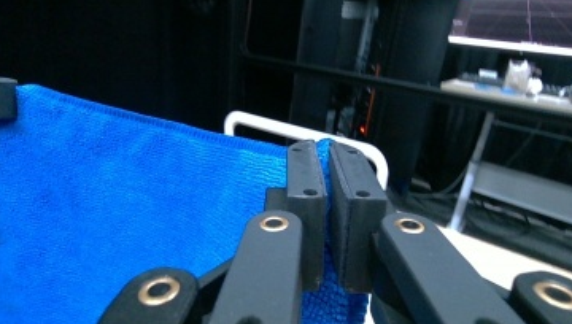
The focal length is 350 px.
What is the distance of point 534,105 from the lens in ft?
3.20

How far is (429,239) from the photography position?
66 millimetres

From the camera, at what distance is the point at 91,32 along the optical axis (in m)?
1.20

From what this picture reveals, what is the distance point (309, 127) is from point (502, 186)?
0.91m

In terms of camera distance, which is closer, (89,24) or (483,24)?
(89,24)

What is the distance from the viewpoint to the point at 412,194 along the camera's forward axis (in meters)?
2.02

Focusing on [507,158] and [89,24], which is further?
[507,158]

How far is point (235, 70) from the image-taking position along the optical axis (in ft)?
5.14

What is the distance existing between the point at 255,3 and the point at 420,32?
80.3 centimetres

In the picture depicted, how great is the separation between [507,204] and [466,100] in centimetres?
115.4

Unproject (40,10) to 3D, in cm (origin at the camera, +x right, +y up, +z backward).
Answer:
(-76.3, 47.2, -107.7)

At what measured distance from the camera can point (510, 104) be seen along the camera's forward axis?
959 mm

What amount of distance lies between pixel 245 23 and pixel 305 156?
5.064 feet

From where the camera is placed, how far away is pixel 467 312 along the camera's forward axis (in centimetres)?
5.0

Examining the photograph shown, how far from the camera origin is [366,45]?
2.04 m

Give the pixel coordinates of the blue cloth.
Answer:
(116, 213)

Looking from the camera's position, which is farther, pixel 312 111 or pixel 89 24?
pixel 312 111

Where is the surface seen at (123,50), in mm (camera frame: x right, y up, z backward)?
(-611, 421, -1300)
